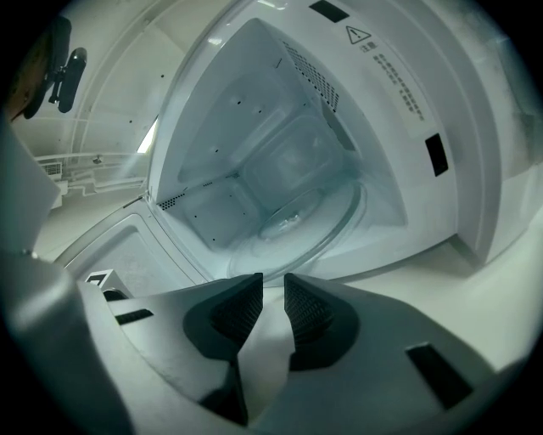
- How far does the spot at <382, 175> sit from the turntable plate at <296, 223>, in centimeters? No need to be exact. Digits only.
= 14
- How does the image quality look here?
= It is a soft, slightly blurry fisheye view with a cool tint and dark corners.
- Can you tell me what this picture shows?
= A gripper with dark ridged fingertips is in front of an open white microwave with a glass turntable inside.
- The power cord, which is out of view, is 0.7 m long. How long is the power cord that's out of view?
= 0.7 m
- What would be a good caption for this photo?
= A gripper facing an empty, open microwave.
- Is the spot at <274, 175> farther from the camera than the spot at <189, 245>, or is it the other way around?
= spot at <274, 175>
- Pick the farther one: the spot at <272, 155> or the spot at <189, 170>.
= spot at <272, 155>
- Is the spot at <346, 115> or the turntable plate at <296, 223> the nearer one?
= spot at <346, 115>
